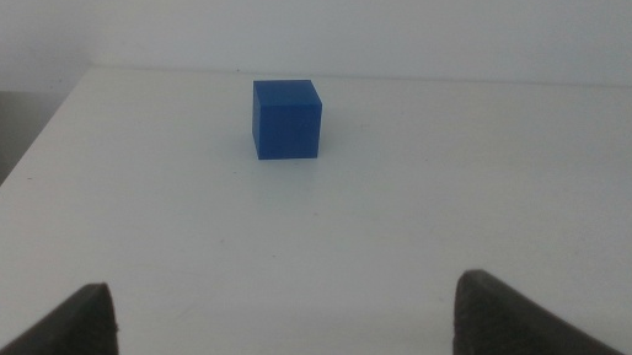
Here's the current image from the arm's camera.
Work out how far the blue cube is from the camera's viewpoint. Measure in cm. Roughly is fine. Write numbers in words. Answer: forty-four centimetres
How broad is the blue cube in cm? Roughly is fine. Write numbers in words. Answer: five centimetres
